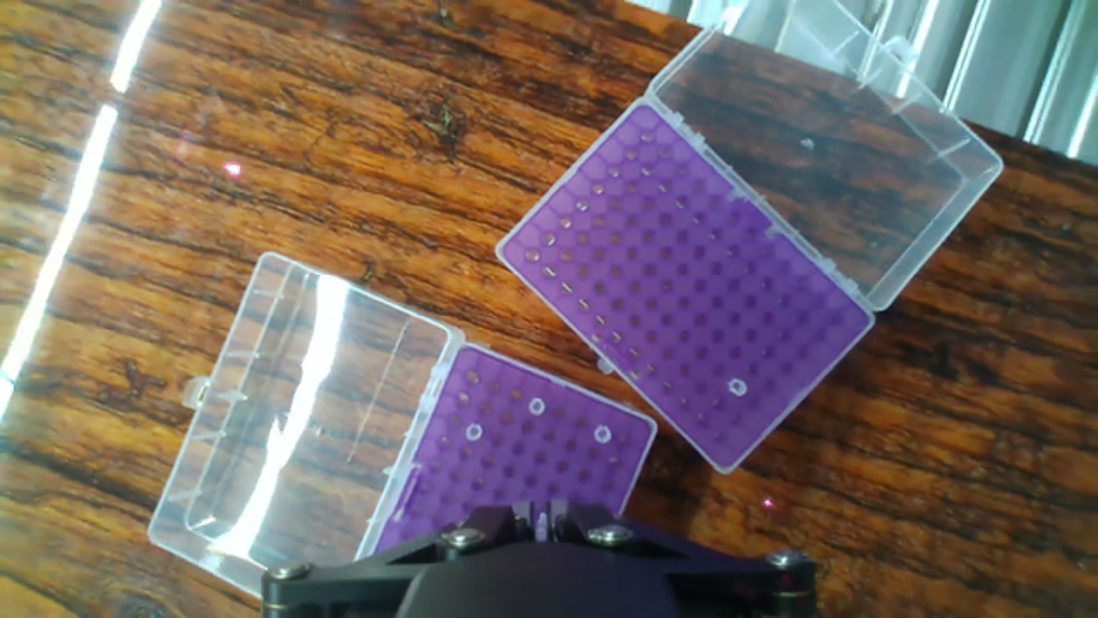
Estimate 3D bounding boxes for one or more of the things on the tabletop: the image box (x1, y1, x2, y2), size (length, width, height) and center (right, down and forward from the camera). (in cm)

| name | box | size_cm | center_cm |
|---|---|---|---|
| purple tube rack box | [149, 254, 655, 596] | [17.4, 13.0, 4.5] | [-6.4, 6.8, 31.2] |

